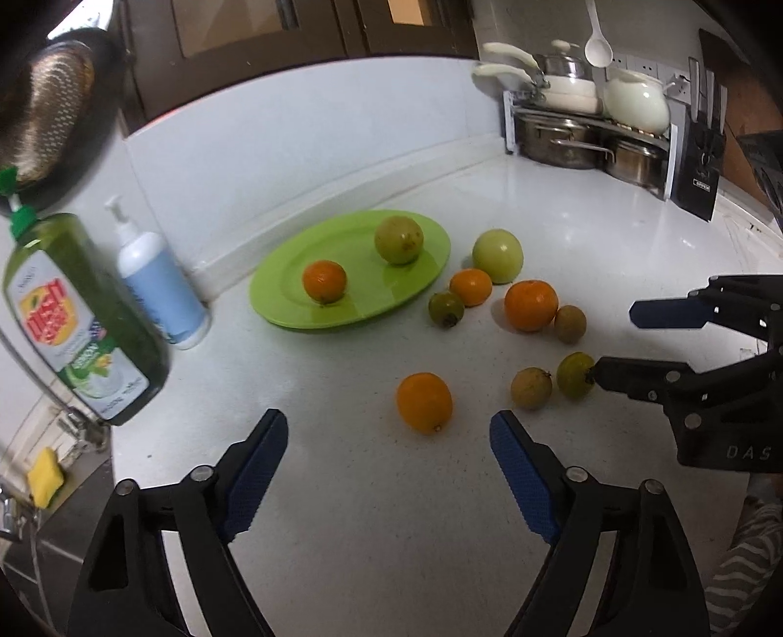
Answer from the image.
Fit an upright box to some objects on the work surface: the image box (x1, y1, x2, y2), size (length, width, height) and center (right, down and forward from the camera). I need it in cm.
- small green fruit: [428, 291, 464, 328]; [2.7, 2.1, 2.4]; [4.3, -0.3, 23.3] cm

